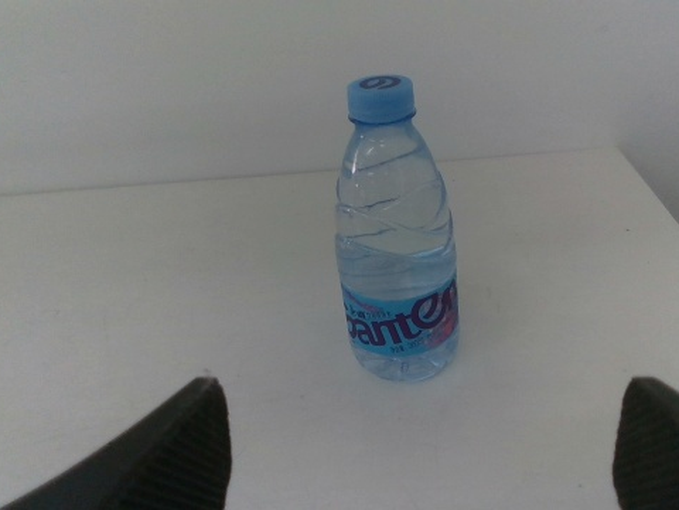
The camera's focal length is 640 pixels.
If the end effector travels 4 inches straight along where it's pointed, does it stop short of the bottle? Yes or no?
yes
